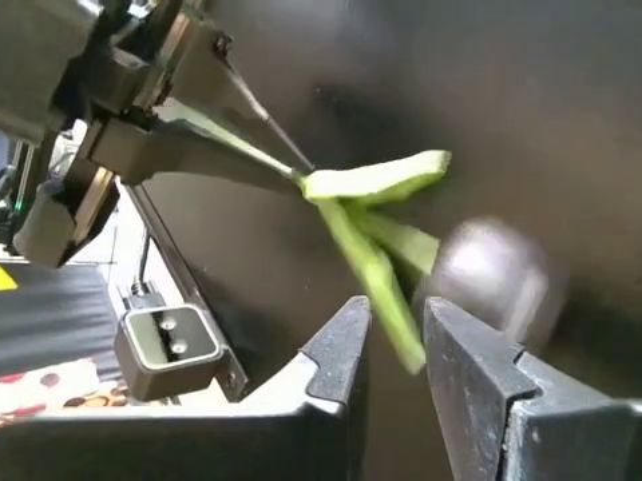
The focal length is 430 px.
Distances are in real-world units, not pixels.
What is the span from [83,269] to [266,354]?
9.009 ft

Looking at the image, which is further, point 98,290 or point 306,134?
point 98,290

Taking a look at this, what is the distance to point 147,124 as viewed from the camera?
0.646 feet

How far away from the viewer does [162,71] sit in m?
0.188

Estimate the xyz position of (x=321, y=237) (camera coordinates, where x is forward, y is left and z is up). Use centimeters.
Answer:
(22.0, -0.1, 0.2)

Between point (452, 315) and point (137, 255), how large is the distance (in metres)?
0.331

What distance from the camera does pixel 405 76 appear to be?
0.613ft

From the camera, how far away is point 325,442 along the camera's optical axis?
0.044m

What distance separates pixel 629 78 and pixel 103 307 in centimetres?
272.7

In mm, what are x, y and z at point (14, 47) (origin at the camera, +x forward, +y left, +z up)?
(148, 97, 62)

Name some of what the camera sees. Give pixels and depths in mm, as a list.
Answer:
- blurred grey blob [490, 273]: 132 mm

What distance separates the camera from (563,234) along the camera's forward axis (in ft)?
0.450

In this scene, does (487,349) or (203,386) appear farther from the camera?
(203,386)

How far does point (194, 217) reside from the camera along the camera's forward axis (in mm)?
313

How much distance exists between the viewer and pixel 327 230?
218 mm

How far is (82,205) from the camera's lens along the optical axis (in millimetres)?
206

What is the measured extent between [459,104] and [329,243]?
89mm

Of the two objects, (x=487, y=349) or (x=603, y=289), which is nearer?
(x=487, y=349)
